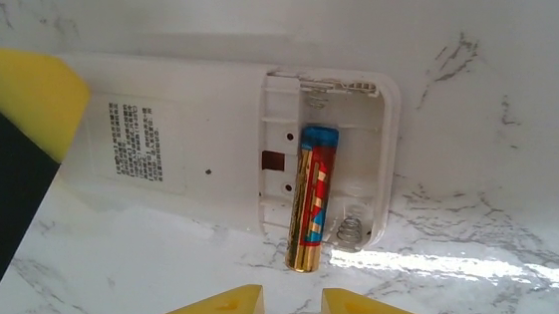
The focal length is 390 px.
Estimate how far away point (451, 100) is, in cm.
10.6
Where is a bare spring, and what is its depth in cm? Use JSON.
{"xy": [349, 229], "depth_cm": 12.6}
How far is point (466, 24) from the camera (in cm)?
10.0
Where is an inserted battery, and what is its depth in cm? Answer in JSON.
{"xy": [310, 196], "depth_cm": 11.4}
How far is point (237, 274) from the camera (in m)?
0.152
